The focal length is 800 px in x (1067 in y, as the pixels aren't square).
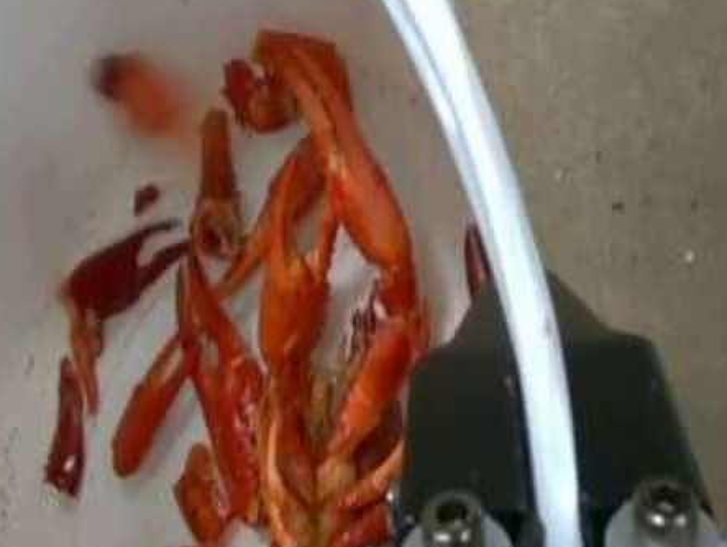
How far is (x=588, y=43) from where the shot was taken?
82.9 centimetres

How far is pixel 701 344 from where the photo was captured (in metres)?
0.73

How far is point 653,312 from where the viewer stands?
760 millimetres

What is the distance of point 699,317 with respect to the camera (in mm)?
738

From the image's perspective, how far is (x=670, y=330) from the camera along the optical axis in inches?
29.50

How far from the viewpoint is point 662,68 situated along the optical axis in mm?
784

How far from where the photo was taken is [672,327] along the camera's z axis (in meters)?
0.75

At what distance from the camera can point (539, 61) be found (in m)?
0.86
